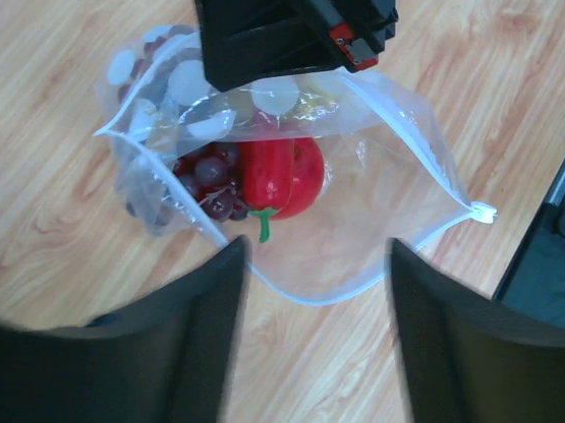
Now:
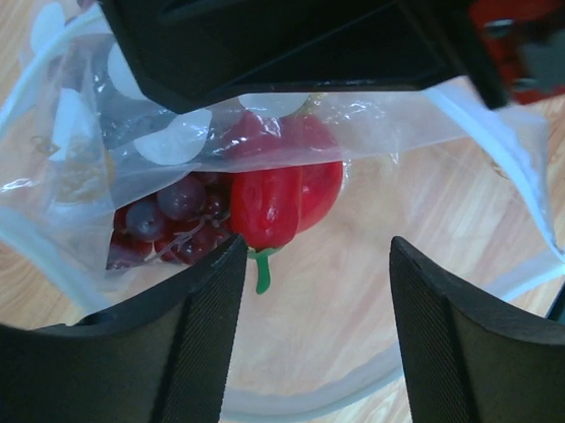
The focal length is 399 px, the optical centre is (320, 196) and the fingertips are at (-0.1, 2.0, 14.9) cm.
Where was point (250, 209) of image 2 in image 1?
[257, 181]
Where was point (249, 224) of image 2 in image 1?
[256, 191]
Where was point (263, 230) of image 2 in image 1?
[265, 194]
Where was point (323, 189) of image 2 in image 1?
[309, 181]
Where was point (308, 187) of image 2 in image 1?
[298, 178]
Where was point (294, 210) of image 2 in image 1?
[287, 186]
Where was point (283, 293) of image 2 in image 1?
[279, 271]
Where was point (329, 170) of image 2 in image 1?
[314, 166]
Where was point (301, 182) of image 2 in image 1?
[292, 170]
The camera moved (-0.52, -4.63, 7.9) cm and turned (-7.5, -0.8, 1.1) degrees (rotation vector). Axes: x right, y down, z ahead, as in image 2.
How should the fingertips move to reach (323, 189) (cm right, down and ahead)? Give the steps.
In image 1: (309, 181)
Lens distortion: small
Without the rotation = (309, 181) rotated by (7.5, 0.8, -1.1) degrees = (314, 128)
Disparity in y = 128 − 189 = -61 px
Pixels from centre = 128 − 196 = -68 px
Depth = (focal length × move down − pixels from centre × move ahead) / disparity = (399 × (-4.63) − (-68) × 7.9) / (-61) = (-1847.37 − (-537.2)) / (-61) = -1310.17 / (-61) = 21.5 cm
Right of the camera = (x − centre x) × depth / focal length = (323 − 320) × 21.5 / 399 = 0.2 cm
Down from the camera = (y − centre y) × depth / focal length = (189 − 196) × 21.5 / 399 = -0.4 cm
From the fingertips = (right, down, depth) − fingertips = (0.2, -0.4, 21.5) − (-0.1, 2.0, 14.9) = (0.3, -2.4, 6.6) cm
If I closed now, would that point be between the fingertips? no
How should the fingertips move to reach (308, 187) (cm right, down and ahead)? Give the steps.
In image 1: (298, 178)
Lens distortion: small
Without the rotation = (298, 178) rotated by (7.5, 0.8, -1.1) degrees = (302, 125)
Disparity in y = 125 − 187 = -62 px
Pixels from centre = 125 − 196 = -71 px
Depth = (focal length × move down − pixels from centre × move ahead) / disparity = (399 × (-4.63) − (-71) × 7.9) / (-62) = (-1847.37 − (-560.9)) / (-62) = -1286.47 / (-62) = 20.7 cm
Right of the camera = (x − centre x) × depth / focal length = (308 − 320) × 20.7 / 399 = -0.6 cm
Down from the camera = (y − centre y) × depth / focal length = (187 − 196) × 20.7 / 399 = -0.5 cm
From the fingertips = (right, down, depth) − fingertips = (-0.6, -0.5, 20.7) − (-0.1, 2.0, 14.9) = (-0.5, -2.5, 5.8) cm
If I closed now, would that point be between the fingertips? no
